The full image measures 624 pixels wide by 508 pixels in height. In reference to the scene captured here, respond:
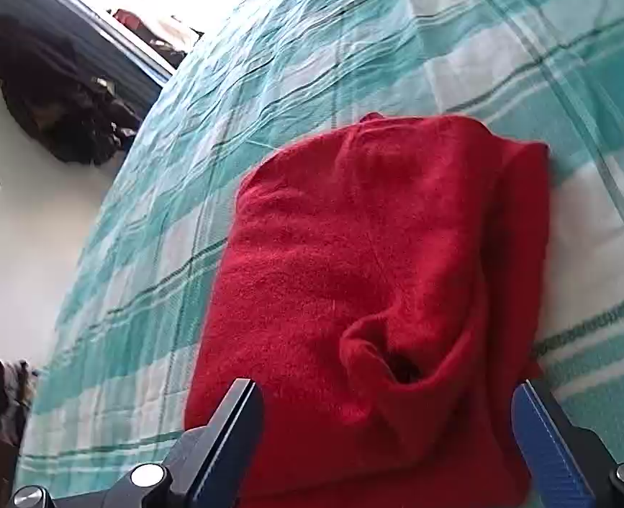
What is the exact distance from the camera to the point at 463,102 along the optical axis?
27.1cm

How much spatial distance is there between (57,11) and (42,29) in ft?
0.563

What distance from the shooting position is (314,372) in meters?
0.181

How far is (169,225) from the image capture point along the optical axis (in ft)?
1.737

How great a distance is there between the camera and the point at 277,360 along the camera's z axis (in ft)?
0.634

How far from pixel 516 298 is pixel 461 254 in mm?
29

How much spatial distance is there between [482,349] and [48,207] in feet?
8.366

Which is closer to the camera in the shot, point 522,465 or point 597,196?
point 522,465

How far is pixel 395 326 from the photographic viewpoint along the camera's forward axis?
0.171m

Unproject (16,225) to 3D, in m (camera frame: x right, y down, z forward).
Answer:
(-1.579, -0.160, 1.961)

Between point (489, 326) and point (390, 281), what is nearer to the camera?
point (489, 326)

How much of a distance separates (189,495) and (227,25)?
4.542 feet

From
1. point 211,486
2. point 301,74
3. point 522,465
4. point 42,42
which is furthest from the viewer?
point 42,42

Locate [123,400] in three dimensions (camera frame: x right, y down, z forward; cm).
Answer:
(-19.4, 14.2, 40.1)

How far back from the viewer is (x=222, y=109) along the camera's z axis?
64.0cm

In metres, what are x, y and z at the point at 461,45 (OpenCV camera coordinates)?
(0.113, -0.169, 0.311)

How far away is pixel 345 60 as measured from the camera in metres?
0.435

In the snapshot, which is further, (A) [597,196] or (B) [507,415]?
(A) [597,196]

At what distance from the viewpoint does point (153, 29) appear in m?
2.688

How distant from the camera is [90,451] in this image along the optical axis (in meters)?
0.421

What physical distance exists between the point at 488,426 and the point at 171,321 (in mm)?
318

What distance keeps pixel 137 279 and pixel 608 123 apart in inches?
20.39

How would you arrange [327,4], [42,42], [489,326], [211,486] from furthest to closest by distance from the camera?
[42,42] → [327,4] → [489,326] → [211,486]
